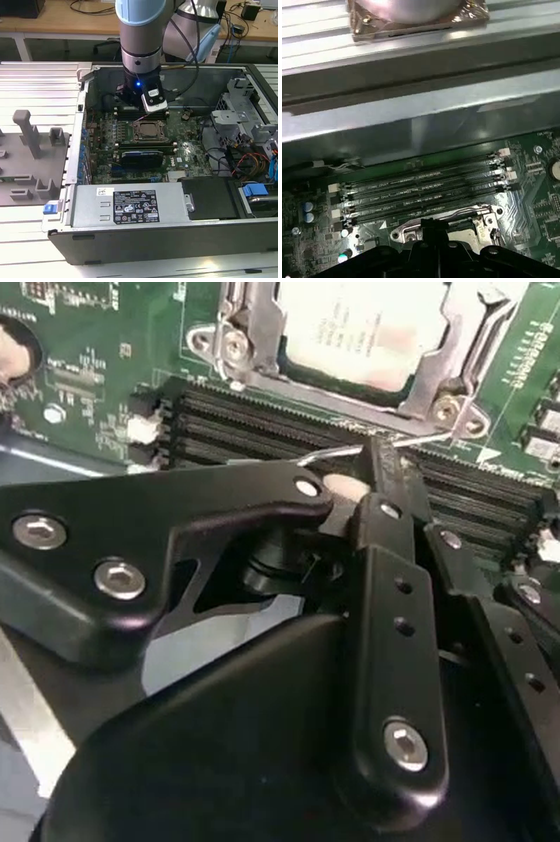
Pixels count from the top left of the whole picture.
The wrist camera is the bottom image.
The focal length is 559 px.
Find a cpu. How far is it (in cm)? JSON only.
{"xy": [358, 300], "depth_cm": 16.0}
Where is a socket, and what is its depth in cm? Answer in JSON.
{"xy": [251, 287], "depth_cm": 16.3}
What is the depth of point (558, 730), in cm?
7.7
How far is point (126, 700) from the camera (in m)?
0.067
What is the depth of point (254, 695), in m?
0.069
